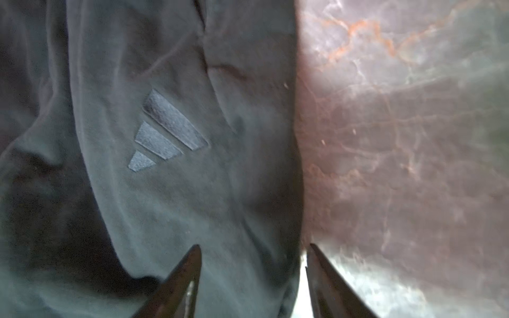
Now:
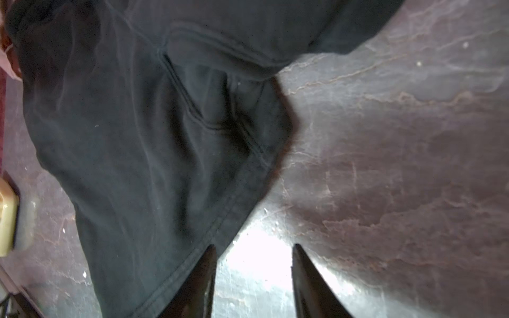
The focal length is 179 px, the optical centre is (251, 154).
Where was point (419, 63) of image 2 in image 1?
[323, 141]
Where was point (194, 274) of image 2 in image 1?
on the gripper
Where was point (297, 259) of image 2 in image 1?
on the gripper
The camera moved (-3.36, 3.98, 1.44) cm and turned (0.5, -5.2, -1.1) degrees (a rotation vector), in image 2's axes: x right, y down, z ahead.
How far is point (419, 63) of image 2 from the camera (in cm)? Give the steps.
Match in image 1: (323, 141)
Lens distortion: small, but non-square pixels can throw off triangulation
Depth by eye: about 9.6 cm
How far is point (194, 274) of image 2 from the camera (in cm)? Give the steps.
Match in image 1: it moves with the camera, so can't triangulate
Depth by eye: about 7.3 cm
